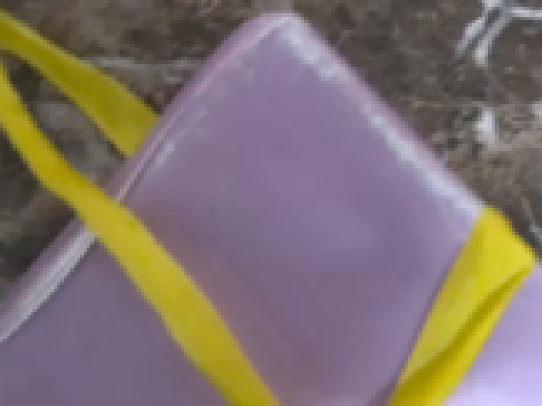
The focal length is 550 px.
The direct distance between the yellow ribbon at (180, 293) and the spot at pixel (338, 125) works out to 4.8 cm.
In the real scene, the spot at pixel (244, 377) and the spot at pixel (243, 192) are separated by 3.6 cm, point to point.
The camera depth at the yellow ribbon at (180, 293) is 11.8 cm.
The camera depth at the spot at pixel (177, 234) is 12.8 cm.
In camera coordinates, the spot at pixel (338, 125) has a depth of 12.7 cm.
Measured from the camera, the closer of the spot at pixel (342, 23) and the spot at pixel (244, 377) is the spot at pixel (244, 377).
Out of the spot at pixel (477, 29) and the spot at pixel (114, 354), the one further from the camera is the spot at pixel (477, 29).
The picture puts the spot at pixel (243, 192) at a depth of 12.7 cm.
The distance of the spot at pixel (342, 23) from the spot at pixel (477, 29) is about 5.5 cm.
